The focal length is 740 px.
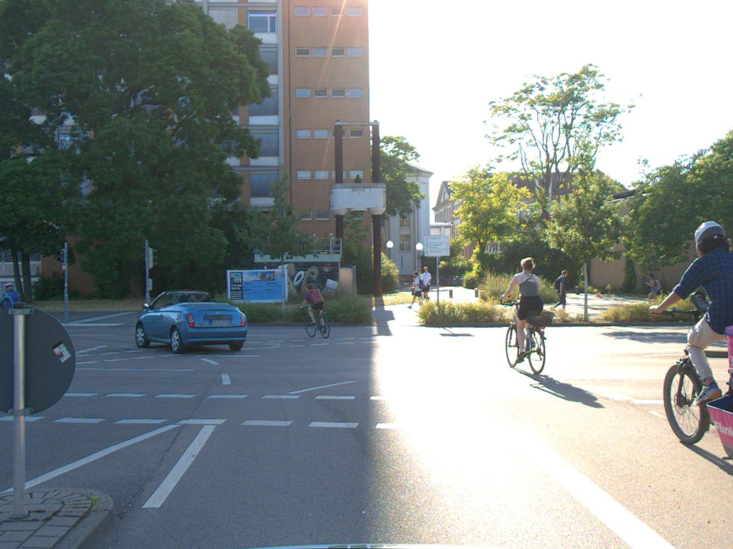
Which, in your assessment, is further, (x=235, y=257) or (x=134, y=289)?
(x=235, y=257)

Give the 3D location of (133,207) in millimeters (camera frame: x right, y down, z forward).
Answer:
(-12990, -3582, 40818)

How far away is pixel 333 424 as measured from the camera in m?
7.40

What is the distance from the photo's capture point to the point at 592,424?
7377 mm

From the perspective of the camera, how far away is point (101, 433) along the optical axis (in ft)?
23.6

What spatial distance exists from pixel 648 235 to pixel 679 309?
31.6 m

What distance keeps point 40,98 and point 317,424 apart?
117 ft

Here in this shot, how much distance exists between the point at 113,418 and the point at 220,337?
325 inches

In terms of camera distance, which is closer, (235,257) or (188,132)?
(188,132)

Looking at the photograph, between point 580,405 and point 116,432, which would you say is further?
point 580,405

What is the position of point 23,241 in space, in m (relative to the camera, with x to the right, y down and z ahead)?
(-18.41, -1.69, 39.25)

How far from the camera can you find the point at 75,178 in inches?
1554

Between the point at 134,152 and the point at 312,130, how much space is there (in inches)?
1053

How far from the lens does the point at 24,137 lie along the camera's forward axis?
39373mm

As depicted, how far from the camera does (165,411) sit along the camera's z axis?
8.43 metres

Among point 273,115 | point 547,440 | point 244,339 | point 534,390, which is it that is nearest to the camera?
point 547,440

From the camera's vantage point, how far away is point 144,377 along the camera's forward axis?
1177cm

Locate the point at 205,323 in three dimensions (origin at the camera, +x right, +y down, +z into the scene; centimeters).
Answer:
(-354, 103, 1610)

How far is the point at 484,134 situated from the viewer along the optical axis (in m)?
57.9

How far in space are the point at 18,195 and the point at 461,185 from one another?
4135 centimetres

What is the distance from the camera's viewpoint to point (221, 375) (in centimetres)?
1203

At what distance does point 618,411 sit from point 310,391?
3849 millimetres

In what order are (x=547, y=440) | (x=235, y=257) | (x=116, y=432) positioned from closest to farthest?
(x=547, y=440) < (x=116, y=432) < (x=235, y=257)
